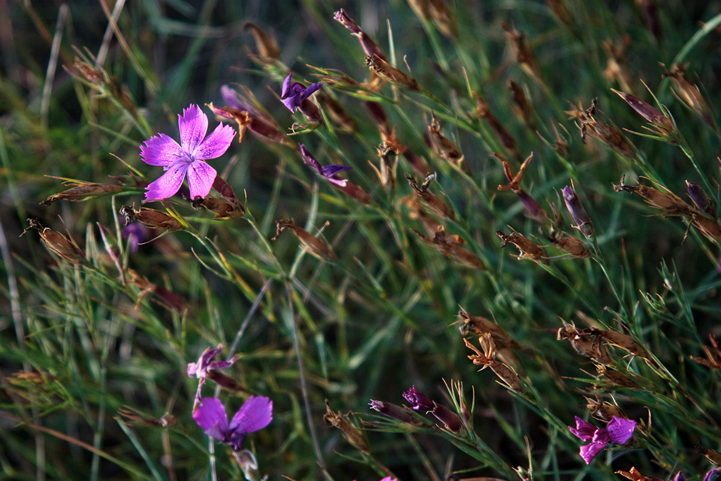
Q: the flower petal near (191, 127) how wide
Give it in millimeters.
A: 7 mm
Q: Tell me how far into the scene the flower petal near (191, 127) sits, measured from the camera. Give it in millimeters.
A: 227 mm
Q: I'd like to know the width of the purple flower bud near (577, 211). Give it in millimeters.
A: 3 mm
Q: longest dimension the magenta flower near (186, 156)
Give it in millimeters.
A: 27 mm
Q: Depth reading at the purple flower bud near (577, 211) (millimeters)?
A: 213 mm
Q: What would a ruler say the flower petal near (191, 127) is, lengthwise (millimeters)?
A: 13 mm
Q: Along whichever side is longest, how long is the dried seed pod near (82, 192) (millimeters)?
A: 20 mm
